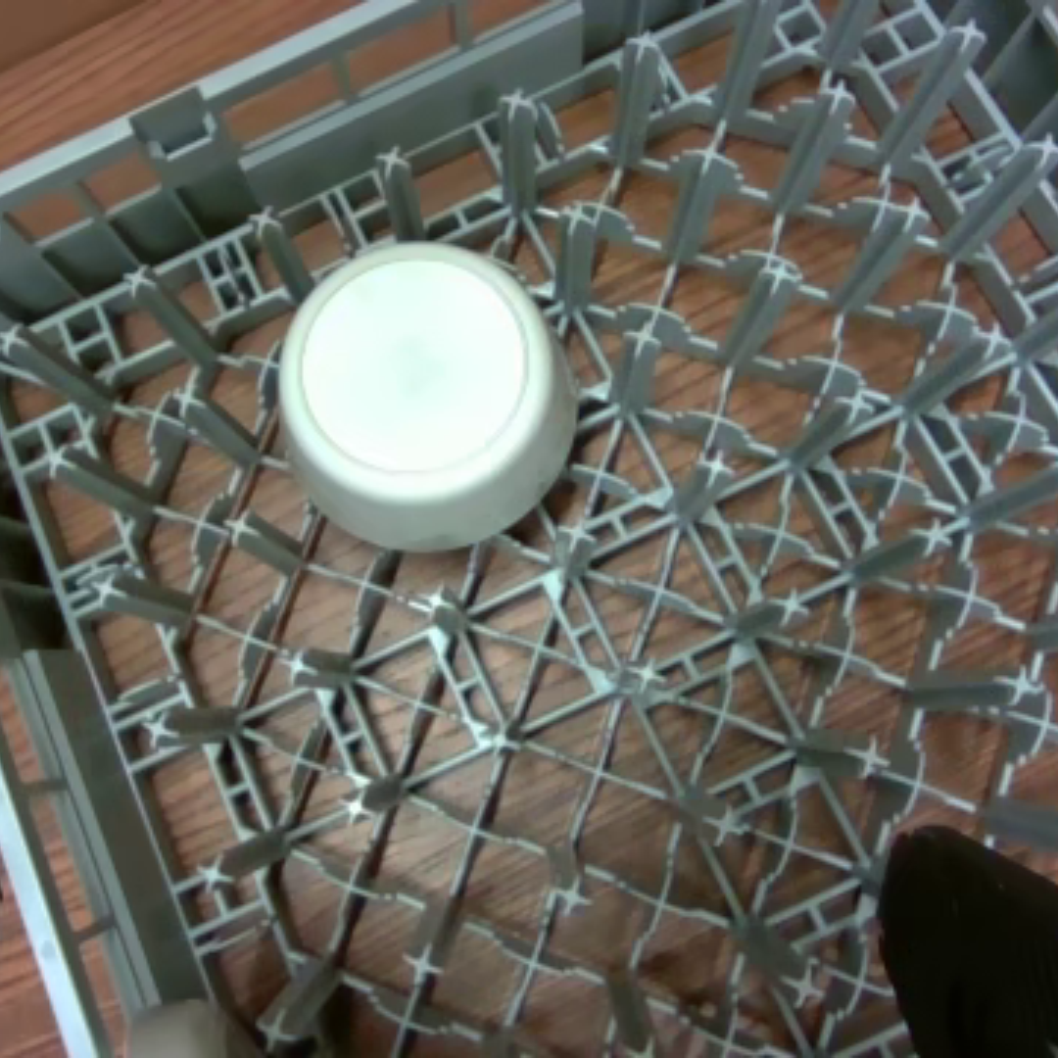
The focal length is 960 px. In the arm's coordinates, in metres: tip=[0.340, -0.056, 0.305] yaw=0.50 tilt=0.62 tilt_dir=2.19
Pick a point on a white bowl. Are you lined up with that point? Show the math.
White bowl: pixel (427, 386)
Spot straight below the gripper: (499, 749)
Error right in the image ≈ -0.023 m
Error up in the image ≈ 0.127 m
Image right, in the arm's axes = (cos(yaw), sin(yaw)) = (cos(0.50), sin(0.50)) = (0.878, 0.479)
Image up, in the arm's axes = (-sin(yaw), cos(yaw)) = (-0.479, 0.878)
Move = error right × image right + error up × image up = -0.023 × (0.878, 0.479) + 0.127 × (-0.479, 0.878) = (-0.081, 0.100) m
Target = tip + move = (0.340, -0.056) + (-0.081, 0.100) = (0.259, 0.044) m
Distance to move = √((-0.081)² + 0.100²) = 0.129 m
Lined up (within 0.02 m)? 0.129 ≥ 0.02, so no
